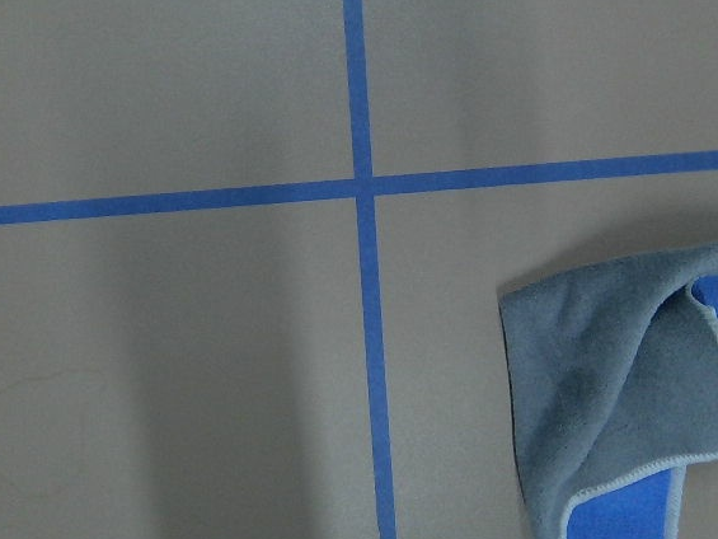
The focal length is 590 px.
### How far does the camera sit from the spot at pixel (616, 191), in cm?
Roughly 31.9cm.

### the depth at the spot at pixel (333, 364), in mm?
Roughly 327mm.

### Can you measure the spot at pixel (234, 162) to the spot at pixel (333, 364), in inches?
Roughly 4.9in.

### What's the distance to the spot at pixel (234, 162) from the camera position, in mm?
Roughly 321mm.

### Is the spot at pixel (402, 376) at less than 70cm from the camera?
Yep.

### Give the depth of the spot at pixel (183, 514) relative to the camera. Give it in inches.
Roughly 13.2in.

